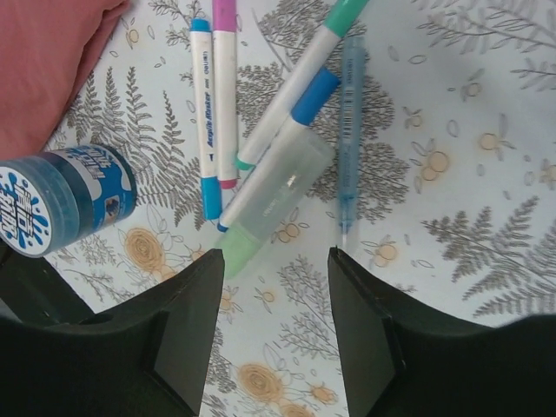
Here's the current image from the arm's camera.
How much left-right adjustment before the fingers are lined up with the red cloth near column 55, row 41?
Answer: left by 14.3 cm
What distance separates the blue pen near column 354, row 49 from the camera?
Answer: approximately 17.5 cm
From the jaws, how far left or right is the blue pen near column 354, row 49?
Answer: right by 4.0 cm
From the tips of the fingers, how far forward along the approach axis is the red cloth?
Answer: approximately 14.1 cm
